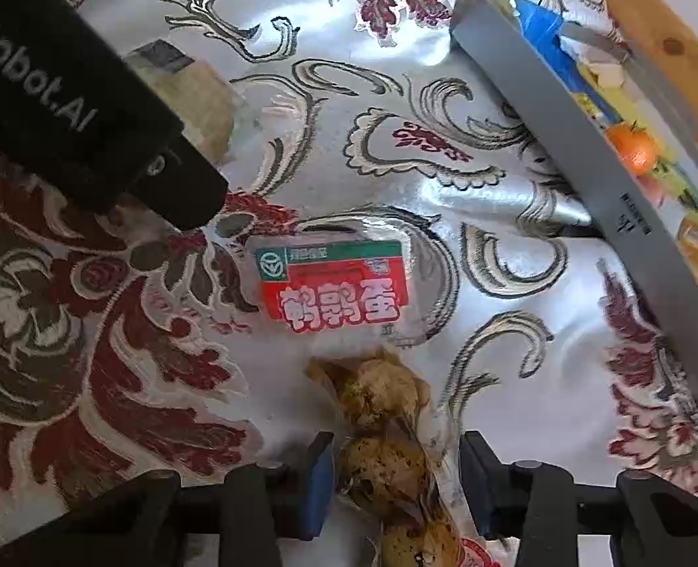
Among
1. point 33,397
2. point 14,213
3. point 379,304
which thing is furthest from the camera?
point 379,304

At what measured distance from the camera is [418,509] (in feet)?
0.394

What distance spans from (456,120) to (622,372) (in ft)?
0.545

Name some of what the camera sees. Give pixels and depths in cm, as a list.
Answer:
- speckled quail-egg pack (386, 452): 12.9 cm

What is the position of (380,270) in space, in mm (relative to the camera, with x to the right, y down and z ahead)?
(12, -5, 182)

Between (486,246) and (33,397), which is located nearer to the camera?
(33,397)

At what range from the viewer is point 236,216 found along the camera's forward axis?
18.4 centimetres

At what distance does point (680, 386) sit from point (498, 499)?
7.02 inches

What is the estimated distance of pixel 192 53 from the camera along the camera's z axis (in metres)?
0.209

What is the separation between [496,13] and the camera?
0.259 metres

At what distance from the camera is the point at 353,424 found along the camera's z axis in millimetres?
137

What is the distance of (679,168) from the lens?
1.258 ft

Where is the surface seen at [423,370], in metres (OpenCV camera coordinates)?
(0.028, 0.033, 0.187)

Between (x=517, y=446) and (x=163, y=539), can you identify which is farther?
(x=517, y=446)

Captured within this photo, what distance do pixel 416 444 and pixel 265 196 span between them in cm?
11.1

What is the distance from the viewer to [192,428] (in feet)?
0.441

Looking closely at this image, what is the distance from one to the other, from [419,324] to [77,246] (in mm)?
128

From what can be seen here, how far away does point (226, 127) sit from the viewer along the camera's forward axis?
5.46 inches
